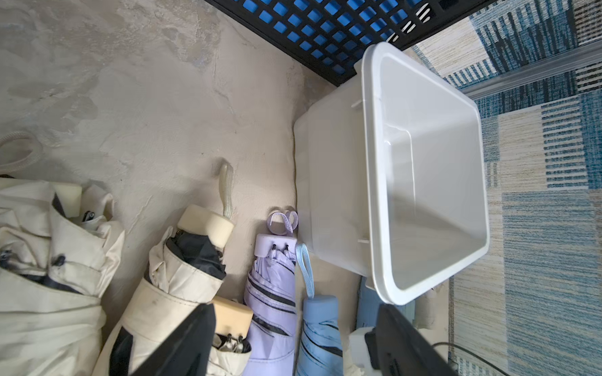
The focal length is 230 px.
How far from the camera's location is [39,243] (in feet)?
0.426

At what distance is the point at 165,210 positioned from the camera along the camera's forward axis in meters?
0.214

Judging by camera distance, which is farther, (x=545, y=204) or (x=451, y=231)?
(x=545, y=204)

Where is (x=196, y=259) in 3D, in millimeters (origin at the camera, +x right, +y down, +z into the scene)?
(-81, 52, 175)

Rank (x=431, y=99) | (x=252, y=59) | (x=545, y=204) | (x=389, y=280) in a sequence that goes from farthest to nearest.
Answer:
(x=545, y=204), (x=431, y=99), (x=252, y=59), (x=389, y=280)

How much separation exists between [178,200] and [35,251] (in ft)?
0.330

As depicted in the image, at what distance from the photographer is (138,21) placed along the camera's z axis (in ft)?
0.691

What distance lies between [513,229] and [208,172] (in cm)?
73.0

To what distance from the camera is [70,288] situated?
0.451ft

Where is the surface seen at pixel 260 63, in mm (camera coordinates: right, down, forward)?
(-53, -151, 291)

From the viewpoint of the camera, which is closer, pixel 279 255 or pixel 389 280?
pixel 389 280

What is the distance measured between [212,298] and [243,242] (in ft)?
0.216

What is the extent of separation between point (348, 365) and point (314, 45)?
0.438 metres

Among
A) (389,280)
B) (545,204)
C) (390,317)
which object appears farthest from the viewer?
(545,204)

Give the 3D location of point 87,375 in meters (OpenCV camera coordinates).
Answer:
(-0.137, 0.114, 0.144)

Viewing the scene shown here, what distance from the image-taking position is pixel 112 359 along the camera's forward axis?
0.145 meters

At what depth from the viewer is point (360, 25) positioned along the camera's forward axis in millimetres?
268

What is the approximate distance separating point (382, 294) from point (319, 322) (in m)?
0.133

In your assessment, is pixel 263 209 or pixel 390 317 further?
pixel 263 209

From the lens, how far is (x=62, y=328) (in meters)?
0.132

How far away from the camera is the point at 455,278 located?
656 millimetres

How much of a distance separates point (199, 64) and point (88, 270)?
204 millimetres

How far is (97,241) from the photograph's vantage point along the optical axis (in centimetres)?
14.7
